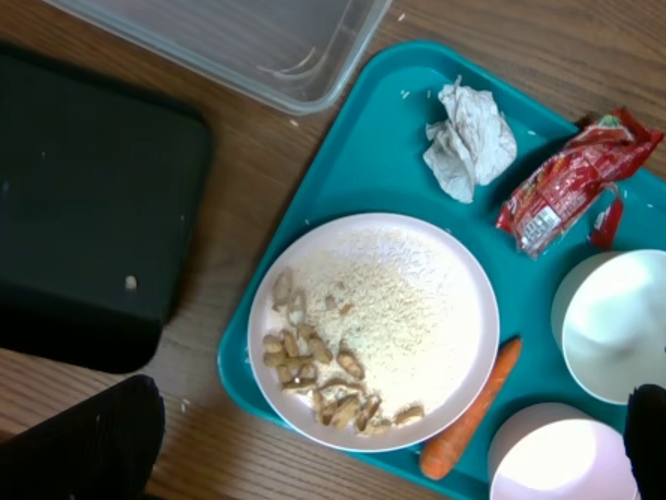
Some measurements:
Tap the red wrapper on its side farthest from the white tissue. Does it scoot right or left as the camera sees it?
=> left
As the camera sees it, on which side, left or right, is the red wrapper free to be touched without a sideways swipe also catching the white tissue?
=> right
